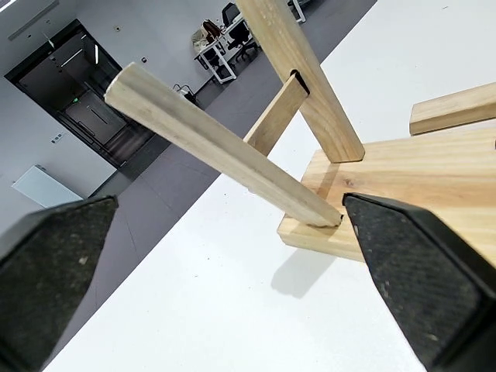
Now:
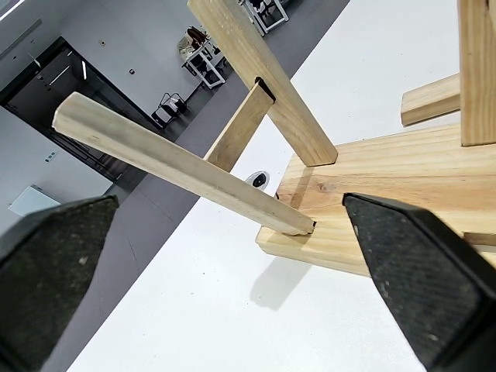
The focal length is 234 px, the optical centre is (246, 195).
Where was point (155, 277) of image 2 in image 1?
[158, 263]
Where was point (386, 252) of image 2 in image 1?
on the gripper
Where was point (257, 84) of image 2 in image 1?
moved
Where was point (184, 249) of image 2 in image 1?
[187, 238]
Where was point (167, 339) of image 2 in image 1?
[167, 321]
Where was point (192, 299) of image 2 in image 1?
[194, 285]
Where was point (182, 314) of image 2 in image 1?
[183, 298]
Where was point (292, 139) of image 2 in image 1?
moved
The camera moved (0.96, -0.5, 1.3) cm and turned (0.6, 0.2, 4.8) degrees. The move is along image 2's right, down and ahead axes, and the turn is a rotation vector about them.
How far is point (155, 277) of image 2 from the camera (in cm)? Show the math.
In image 1: (158, 263)
Lens distortion: small
Corrected for the turn = (158, 263) rotated by (-0.6, -0.2, -4.8) degrees = (163, 273)
Parallax in x = 163 − 155 = 8 px, too small to triangulate
Depth ≈ 45.5 cm
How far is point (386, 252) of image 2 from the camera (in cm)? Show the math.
In image 1: it moves with the camera, so can't triangulate
Depth ≈ 7.2 cm
